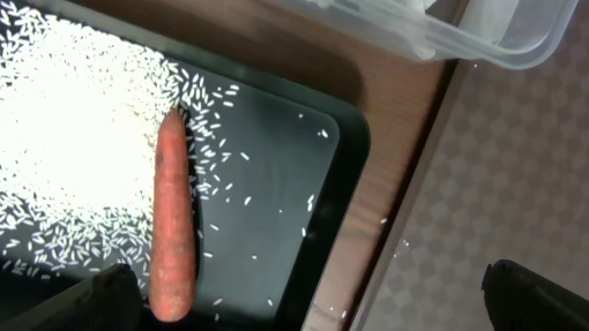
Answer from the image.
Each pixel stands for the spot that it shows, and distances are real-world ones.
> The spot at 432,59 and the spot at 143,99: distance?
19.0 cm
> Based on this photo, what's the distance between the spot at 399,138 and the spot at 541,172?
11.1 cm
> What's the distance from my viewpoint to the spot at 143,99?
24.0 cm
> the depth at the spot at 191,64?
23.9 cm
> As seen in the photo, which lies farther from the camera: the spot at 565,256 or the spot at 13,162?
the spot at 565,256
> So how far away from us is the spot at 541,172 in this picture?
26.8 cm
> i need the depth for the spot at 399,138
26.0 cm
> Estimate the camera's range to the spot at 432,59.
24.4 cm
